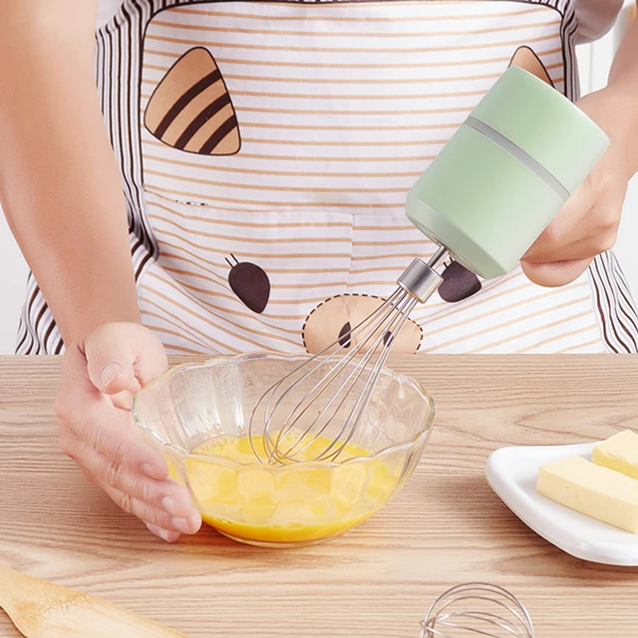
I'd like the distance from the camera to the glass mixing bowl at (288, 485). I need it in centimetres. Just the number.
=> 84.5
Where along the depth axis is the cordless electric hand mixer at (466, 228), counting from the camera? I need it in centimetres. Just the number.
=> 83.0
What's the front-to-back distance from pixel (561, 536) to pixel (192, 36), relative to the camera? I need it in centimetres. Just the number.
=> 33.7
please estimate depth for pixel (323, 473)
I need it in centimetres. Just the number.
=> 84.1
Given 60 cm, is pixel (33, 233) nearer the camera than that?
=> Nope.
